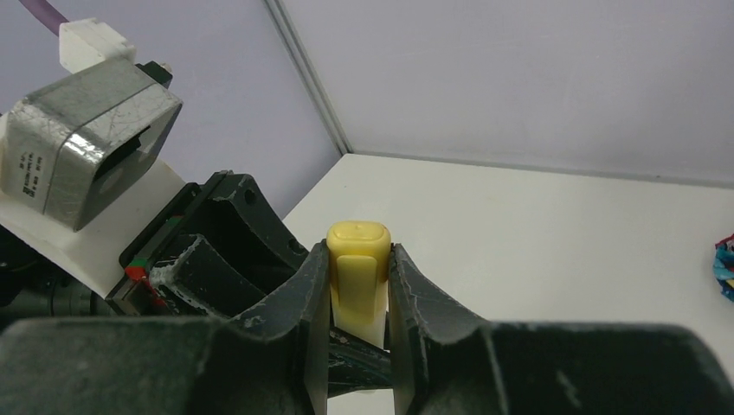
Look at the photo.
| the spot at (290, 16) depth (from camera) | 81.7 cm |
| depth gap the spot at (495, 95) vs the spot at (343, 255) | 54.3 cm |
| camera range to the spot at (135, 97) | 11.3 cm |
